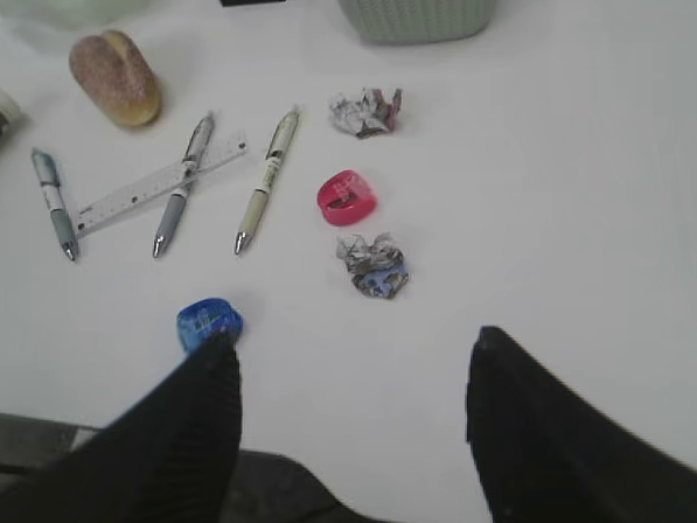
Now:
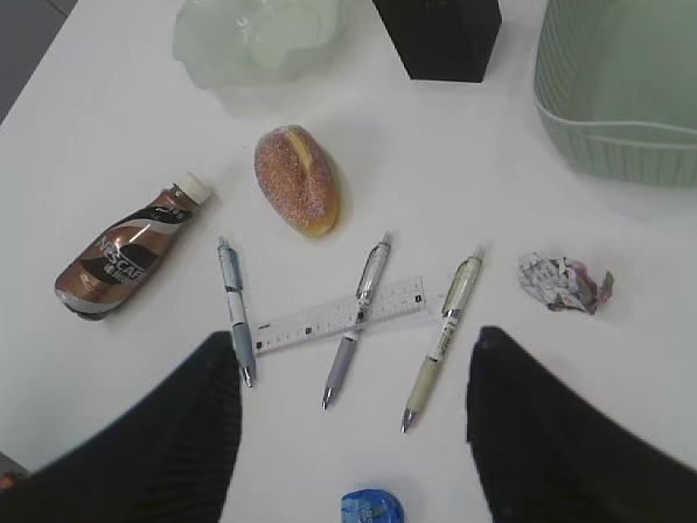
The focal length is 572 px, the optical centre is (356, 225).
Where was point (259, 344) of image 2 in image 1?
[81, 226]
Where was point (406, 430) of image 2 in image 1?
[240, 252]
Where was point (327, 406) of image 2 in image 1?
[159, 255]
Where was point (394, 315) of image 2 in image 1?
[220, 163]
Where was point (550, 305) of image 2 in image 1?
[359, 134]
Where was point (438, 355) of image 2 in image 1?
[265, 187]
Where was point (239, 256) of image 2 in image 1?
[56, 161]
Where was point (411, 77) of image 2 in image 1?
[223, 5]
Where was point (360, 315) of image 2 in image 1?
[187, 173]
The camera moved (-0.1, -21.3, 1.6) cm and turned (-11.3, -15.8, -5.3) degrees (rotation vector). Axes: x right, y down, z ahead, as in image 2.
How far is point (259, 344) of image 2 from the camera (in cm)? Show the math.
Match in image 1: (81, 226)
Lens distortion: small
Corrected for the turn = (81, 226) rotated by (11.3, 15.8, 5.3) degrees = (259, 99)
Shift in y = 99 − 344 = -245 px
Pixels from centre = 99 − 225 = -126 px
Depth = (focal length × move down − pixels from centre × move ahead) ÷ shift = (572 × (-21.3) − (-126) × 1.6) ÷ (-245) = (-12183.6 − (-201.6)) ÷ (-245) = -11982 ÷ (-245) = 48.9 cm
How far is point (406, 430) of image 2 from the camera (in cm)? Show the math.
Match in image 1: (240, 252)
Lens distortion: small
Corrected for the turn = (240, 252) rotated by (11.3, 15.8, 5.3) degrees = (403, 135)
Shift in y = 135 − 430 = -295 px
Pixels from centre = 135 − 225 = -90 px
Depth = (focal length × move down − pixels from centre × move ahead) ÷ shift = (572 × (-21.3) − (-90) × 1.6) ÷ (-295) = (-12183.6 − (-144)) ÷ (-295) = -12039.6 ÷ (-295) = 40.8 cm
